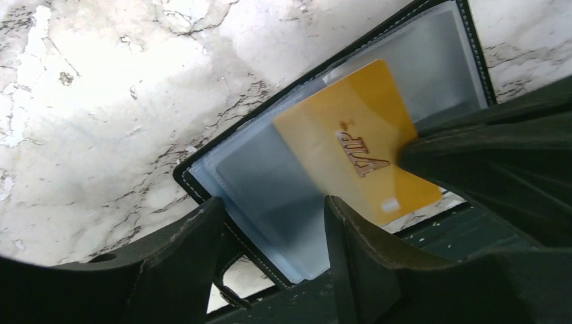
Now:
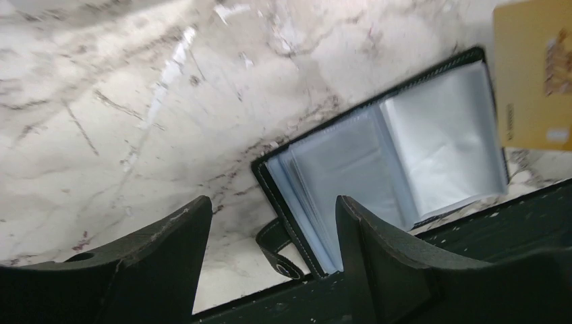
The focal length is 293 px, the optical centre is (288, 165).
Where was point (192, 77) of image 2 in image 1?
[62, 75]
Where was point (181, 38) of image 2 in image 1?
[32, 22]
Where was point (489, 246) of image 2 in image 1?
[476, 239]
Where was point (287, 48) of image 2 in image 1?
[185, 25]
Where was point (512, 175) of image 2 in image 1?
hidden
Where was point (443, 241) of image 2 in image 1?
[421, 239]
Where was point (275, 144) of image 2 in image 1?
[192, 148]
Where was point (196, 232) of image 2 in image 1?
on the gripper
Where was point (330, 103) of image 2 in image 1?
[256, 92]
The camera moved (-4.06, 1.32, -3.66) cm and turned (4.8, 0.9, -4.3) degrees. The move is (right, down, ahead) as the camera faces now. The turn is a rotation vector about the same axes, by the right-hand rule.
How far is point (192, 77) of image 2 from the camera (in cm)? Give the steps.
In image 1: (62, 75)
Lens distortion: small
Without the rotation = (62, 75) rotated by (-4.8, -0.9, 4.3) degrees = (67, 84)
Disparity in x = 67 − 192 = -125 px
Pixels from centre = 67 − 288 = -221 px
Depth = (focal length × move right − pixels from centre × move ahead) ÷ disparity = (293 × (-4.06) − (-221) × (-3.66)) ÷ (-125) = (-1189.58 − 808.86) ÷ (-125) = -1998.44 ÷ (-125) = 16.0 cm
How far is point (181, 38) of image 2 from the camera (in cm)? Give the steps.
In image 1: (32, 22)
Lens distortion: small
Without the rotation = (32, 22) rotated by (-4.8, -0.9, 4.3) degrees = (44, 31)
Disparity in x = 44 − 181 = -137 px
Pixels from centre = 44 − 288 = -244 px
Depth = (focal length × move right − pixels from centre × move ahead) ÷ disparity = (293 × (-4.06) − (-244) × (-3.66)) ÷ (-137) = (-1189.58 − 893.04) ÷ (-137) = -2082.62 ÷ (-137) = 15.2 cm
